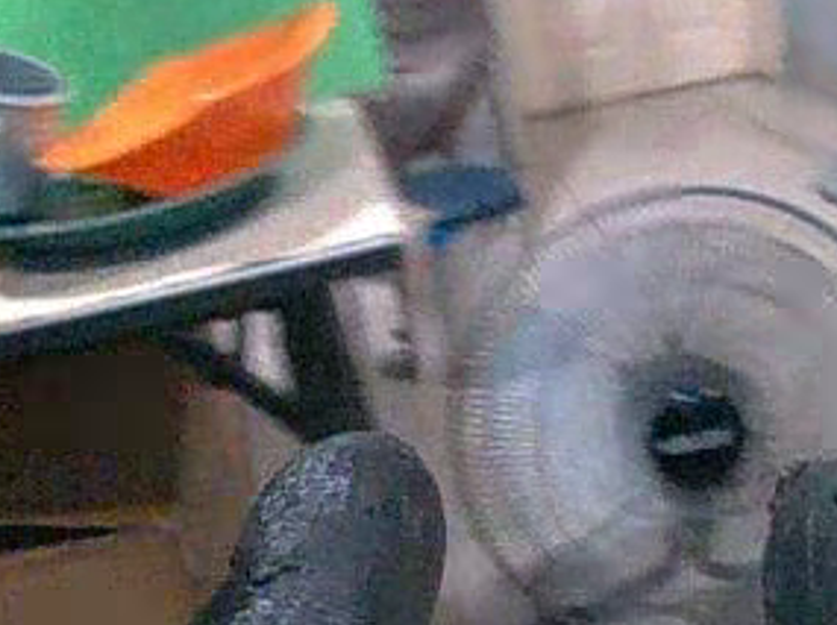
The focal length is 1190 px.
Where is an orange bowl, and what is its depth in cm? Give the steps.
Location: (204, 115)
Edges: (58, 172), (303, 79)
Size in the image = sqrt((303 - 58)^2 + (172 - 79)^2) = 262 px
Physical size ≈ 14.6 cm
Depth = focal length * physical size / size in the image = 1190 * 14.6 / 262 = 66.3 cm
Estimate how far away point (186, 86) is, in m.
0.786
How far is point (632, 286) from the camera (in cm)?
110.9
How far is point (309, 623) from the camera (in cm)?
6.8
